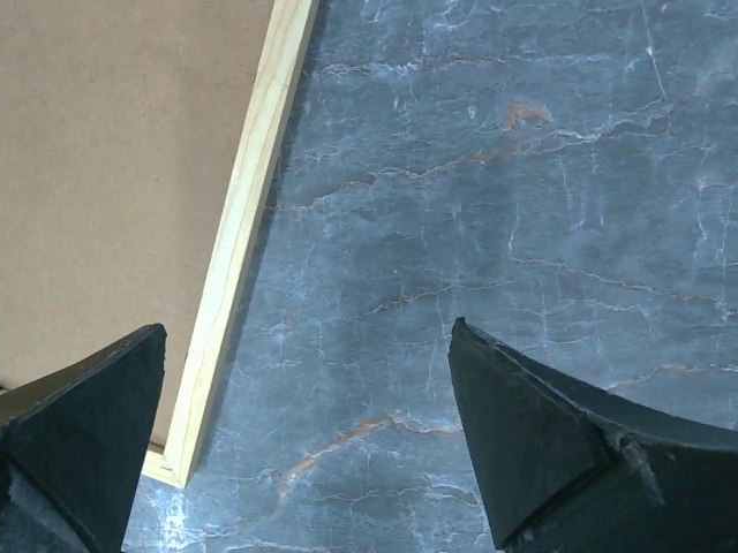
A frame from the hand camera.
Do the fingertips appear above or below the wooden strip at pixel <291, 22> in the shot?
Below
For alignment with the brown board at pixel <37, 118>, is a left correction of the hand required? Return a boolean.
True
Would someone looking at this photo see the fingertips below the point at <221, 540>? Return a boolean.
False
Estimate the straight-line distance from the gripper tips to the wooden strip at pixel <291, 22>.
14.2 cm
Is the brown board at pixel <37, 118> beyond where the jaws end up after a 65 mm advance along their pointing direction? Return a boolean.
True
